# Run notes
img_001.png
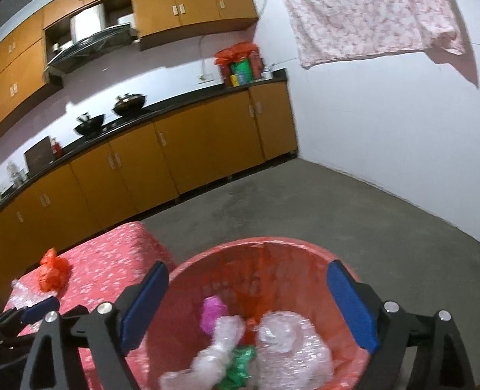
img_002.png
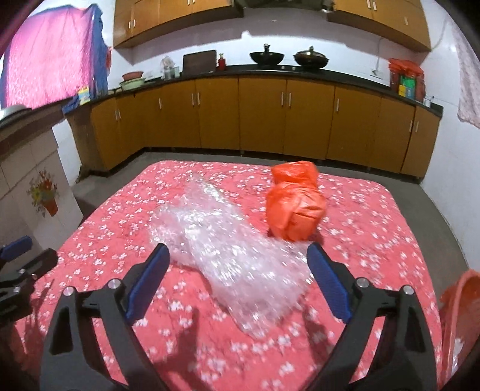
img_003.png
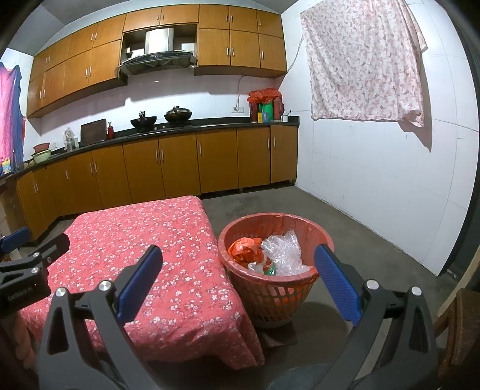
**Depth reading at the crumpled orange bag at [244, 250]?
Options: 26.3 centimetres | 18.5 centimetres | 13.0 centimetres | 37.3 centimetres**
37.3 centimetres

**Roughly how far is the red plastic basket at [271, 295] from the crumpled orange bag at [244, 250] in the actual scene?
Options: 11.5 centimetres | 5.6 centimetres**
11.5 centimetres

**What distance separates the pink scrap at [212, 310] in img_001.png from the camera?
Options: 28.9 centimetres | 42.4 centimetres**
28.9 centimetres

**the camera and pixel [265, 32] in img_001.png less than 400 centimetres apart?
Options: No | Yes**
Yes

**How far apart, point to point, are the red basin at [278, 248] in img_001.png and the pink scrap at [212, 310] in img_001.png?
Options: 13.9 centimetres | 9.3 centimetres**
13.9 centimetres

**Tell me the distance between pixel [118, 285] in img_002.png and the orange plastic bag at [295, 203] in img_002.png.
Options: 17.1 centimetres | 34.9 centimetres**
17.1 centimetres

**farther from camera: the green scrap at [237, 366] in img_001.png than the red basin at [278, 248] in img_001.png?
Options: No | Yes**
No

